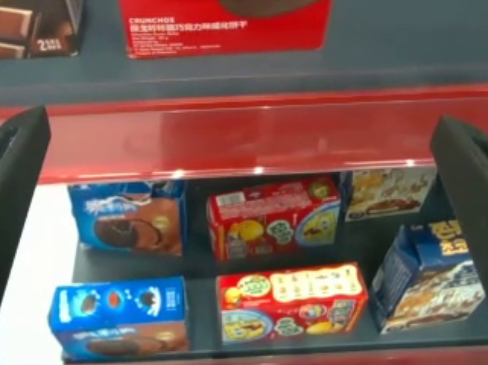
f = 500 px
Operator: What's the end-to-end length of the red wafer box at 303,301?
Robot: About 13.7 cm
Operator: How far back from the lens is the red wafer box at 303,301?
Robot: About 46.2 cm
